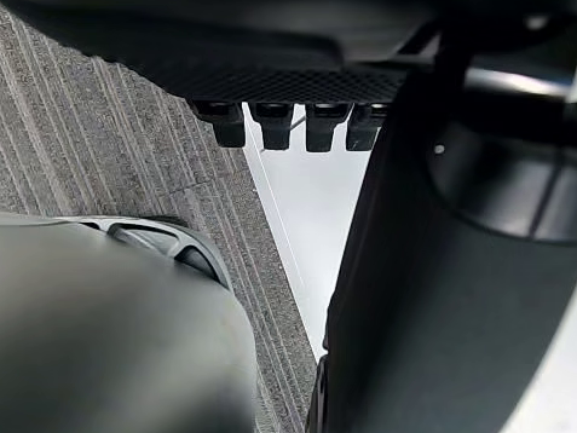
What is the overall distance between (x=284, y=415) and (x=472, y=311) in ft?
2.178

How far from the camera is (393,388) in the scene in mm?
54

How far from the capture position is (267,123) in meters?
0.131

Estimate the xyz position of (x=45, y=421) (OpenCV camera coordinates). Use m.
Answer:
(-0.055, 0.047, 0.086)

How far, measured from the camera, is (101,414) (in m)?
0.096

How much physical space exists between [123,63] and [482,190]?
2.32 inches

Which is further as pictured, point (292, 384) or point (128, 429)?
point (292, 384)

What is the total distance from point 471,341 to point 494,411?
0.61 inches

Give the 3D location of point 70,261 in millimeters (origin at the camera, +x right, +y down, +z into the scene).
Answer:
(-62, 13, 106)

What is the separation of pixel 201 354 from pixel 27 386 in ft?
0.137

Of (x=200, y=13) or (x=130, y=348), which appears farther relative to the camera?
(x=130, y=348)

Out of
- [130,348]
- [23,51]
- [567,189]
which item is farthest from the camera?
[23,51]

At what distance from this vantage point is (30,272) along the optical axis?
0.094 meters

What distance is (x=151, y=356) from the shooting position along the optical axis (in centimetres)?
9.2

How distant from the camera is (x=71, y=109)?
1.747 ft

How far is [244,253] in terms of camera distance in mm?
601

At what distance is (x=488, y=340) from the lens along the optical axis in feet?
0.152

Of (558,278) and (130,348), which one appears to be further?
(130,348)

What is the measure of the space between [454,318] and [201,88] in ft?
0.224

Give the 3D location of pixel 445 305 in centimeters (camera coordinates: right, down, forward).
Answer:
(2.0, 1.1, 4.6)

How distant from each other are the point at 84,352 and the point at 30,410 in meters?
0.020

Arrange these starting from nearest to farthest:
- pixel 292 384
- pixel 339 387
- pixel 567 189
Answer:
pixel 567 189
pixel 339 387
pixel 292 384

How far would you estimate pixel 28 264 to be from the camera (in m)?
0.096
